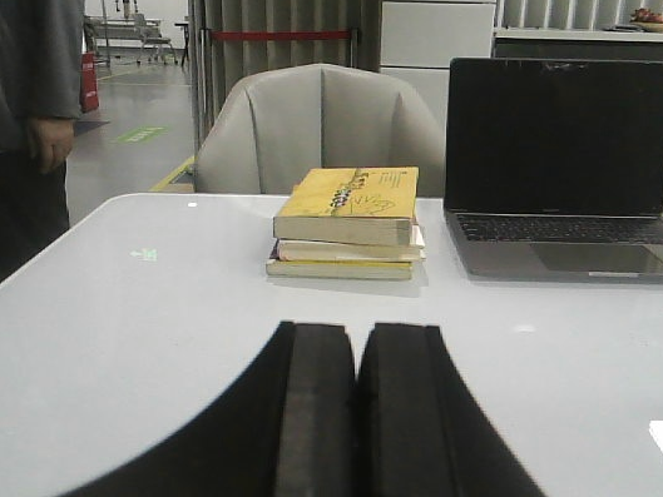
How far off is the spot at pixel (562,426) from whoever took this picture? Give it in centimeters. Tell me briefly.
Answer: Looking through the camera, the spot at pixel (562,426) is about 42 centimeters away.
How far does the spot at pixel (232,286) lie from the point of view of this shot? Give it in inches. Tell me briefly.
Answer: The z-distance from the camera to the spot at pixel (232,286) is 25 inches.
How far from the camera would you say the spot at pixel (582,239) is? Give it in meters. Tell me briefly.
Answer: The camera is separated from the spot at pixel (582,239) by 0.73 meters.
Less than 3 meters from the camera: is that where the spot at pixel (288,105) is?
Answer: yes
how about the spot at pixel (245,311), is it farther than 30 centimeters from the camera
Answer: yes
